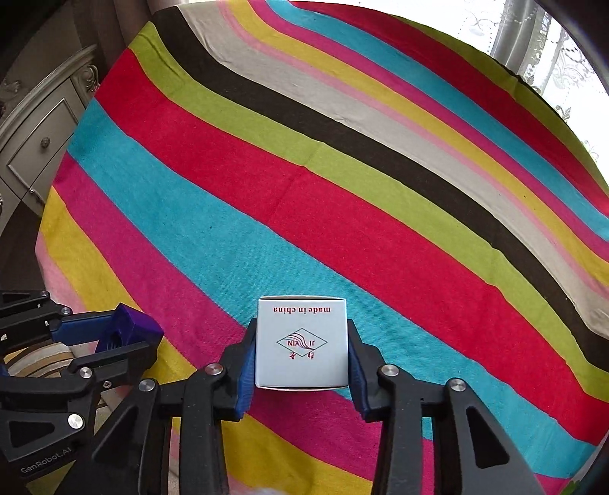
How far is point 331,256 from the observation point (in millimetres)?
150

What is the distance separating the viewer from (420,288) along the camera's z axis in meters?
0.142

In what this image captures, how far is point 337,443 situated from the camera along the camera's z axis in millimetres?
103

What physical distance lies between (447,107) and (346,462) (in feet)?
1.328

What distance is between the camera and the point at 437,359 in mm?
122

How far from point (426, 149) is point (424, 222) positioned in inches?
4.03

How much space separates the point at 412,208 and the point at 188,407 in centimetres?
18.8

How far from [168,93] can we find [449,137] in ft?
1.107

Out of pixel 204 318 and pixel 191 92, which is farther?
pixel 191 92

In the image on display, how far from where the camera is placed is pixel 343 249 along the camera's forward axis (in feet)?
0.501

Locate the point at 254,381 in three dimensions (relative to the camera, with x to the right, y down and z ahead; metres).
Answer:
(-0.019, 0.048, 0.085)

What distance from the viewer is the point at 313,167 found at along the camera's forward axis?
18.2 cm

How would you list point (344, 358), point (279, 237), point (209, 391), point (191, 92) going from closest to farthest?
1. point (209, 391)
2. point (344, 358)
3. point (279, 237)
4. point (191, 92)

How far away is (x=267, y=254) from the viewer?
0.493 ft

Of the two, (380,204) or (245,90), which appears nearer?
(380,204)

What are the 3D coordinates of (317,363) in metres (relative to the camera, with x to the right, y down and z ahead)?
(0.007, 0.040, 0.087)

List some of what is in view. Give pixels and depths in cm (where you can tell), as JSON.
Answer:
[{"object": "lace curtain", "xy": [541, 50]}, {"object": "broad striped cloth", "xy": [343, 183], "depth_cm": 17.6}, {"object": "pale carved cabinet", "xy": [42, 137]}, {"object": "small white box", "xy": [302, 343], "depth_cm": 9.1}]

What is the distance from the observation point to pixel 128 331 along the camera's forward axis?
0.322 feet
